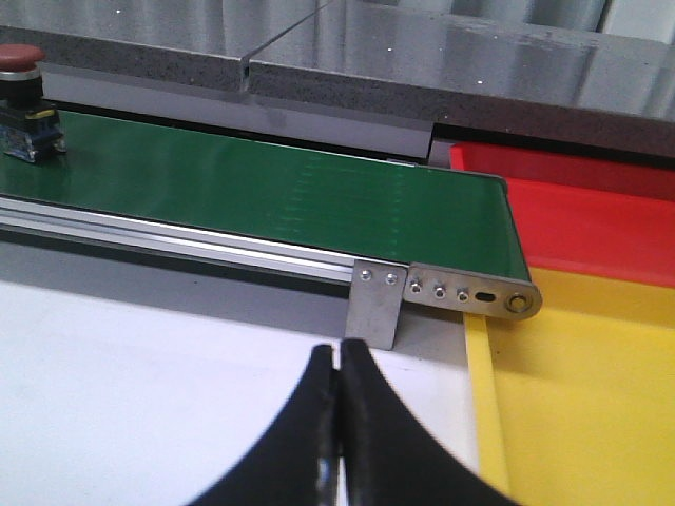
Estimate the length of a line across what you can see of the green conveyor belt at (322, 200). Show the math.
Physical size: about 34.1 cm
Edges: (53, 159), (515, 230)
Apparent size = sqrt((515 - 53)^2 + (230 - 159)^2) = 467 px
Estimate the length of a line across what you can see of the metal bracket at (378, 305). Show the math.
Physical size: about 3.2 cm
Edges: (349, 301), (399, 308)
Apparent size = sqrt((399 - 349)^2 + (308 - 301)^2) = 50 px
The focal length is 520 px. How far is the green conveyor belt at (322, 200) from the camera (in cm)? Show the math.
Distance = focal length * physical size / apparent size = 520 * 34.1 / 467 = 38.0 cm
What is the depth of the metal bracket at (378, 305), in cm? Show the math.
Distance = focal length * physical size / apparent size = 520 * 3.2 / 50 = 33.3 cm
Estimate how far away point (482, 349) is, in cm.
31.5
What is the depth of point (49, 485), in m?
0.253
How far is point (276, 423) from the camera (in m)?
0.081
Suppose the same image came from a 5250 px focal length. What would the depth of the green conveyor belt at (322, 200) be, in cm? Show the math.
Distance = focal length * physical size / apparent size = 5250 * 34.1 / 467 = 383.4 cm
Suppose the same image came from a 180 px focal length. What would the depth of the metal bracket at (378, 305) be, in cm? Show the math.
Distance = focal length * physical size / apparent size = 180 * 3.2 / 50 = 11.5 cm
